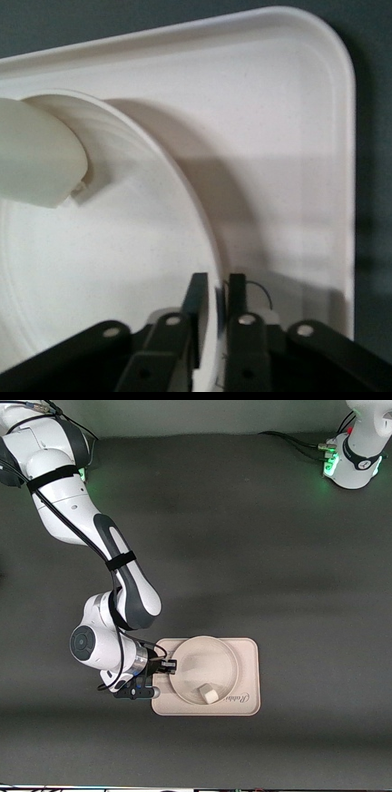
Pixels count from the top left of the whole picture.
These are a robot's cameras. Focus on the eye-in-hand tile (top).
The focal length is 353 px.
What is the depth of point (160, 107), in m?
0.180
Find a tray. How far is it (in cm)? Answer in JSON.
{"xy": [285, 138], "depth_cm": 15.4}
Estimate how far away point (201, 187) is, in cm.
17.5
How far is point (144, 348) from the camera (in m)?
0.106
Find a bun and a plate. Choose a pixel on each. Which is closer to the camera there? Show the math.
Bun: pixel (13, 150), depth ≈ 16.2 cm
Plate: pixel (50, 266), depth ≈ 21.9 cm
Compare the depths: 16.2 < 21.9
Closer to the camera: bun
